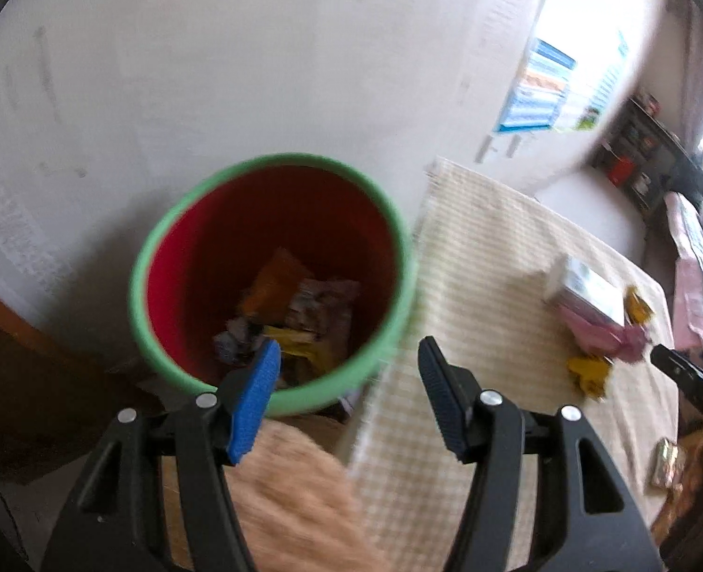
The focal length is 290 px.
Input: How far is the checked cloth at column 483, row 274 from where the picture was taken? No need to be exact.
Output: roughly 11 in
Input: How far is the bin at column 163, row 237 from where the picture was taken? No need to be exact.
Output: roughly 9 in
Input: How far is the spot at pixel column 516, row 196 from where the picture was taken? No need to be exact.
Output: roughly 14 in
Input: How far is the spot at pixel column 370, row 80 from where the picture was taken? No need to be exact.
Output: roughly 12 in
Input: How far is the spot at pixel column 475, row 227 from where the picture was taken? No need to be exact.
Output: roughly 12 in
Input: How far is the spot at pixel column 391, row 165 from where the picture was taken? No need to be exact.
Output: roughly 19 in
